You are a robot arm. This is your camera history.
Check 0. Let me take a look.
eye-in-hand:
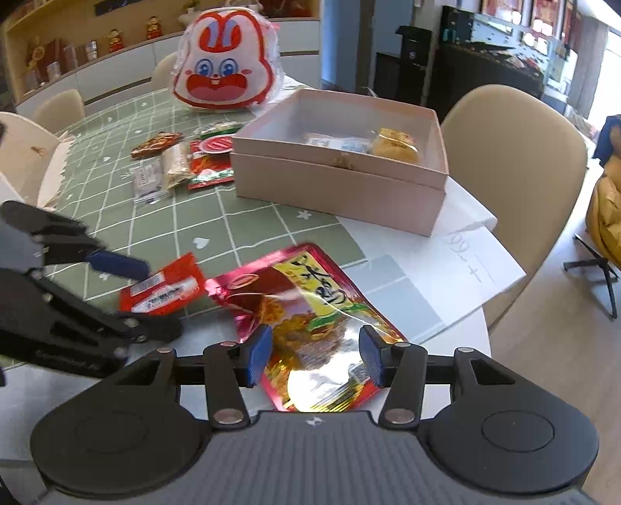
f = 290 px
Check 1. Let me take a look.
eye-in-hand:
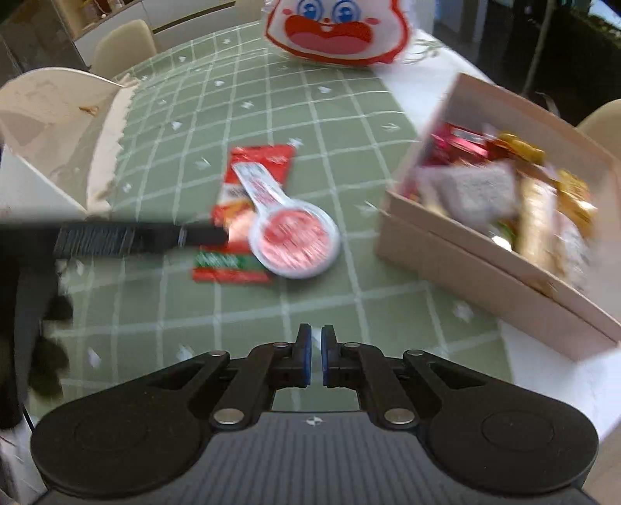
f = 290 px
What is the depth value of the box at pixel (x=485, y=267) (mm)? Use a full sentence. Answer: The z-distance from the camera to the box at pixel (x=485, y=267) is 144 mm.
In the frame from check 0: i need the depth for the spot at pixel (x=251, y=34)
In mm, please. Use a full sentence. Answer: The picture puts the spot at pixel (x=251, y=34) at a depth of 380 mm.
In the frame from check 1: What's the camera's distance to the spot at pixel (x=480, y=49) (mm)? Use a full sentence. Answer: The estimated depth of the spot at pixel (x=480, y=49) from the camera is 1486 mm.
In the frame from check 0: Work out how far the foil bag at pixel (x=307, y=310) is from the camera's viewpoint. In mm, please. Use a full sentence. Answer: The foil bag at pixel (x=307, y=310) has a depth from the camera of 181 mm.
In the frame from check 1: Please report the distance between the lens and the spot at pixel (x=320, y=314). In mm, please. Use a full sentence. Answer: The camera sees the spot at pixel (x=320, y=314) at a depth of 191 mm.
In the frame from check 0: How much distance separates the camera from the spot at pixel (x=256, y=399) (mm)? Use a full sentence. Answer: The z-distance from the camera to the spot at pixel (x=256, y=399) is 157 mm.
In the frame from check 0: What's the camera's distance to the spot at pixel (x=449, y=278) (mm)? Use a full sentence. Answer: The camera sees the spot at pixel (x=449, y=278) at a depth of 223 mm.
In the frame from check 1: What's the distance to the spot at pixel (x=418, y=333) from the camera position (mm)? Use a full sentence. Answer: The spot at pixel (x=418, y=333) sits 178 mm from the camera.
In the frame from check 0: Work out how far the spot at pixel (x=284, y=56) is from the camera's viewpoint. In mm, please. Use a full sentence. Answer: The z-distance from the camera to the spot at pixel (x=284, y=56) is 1203 mm.
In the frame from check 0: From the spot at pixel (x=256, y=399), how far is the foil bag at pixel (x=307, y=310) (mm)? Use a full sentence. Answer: Going straight from the spot at pixel (x=256, y=399) to the foil bag at pixel (x=307, y=310) covers 64 mm.
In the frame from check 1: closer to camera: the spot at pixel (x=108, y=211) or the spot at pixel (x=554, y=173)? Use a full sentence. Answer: Between the spot at pixel (x=108, y=211) and the spot at pixel (x=554, y=173), the one more in the foreground is the spot at pixel (x=554, y=173).
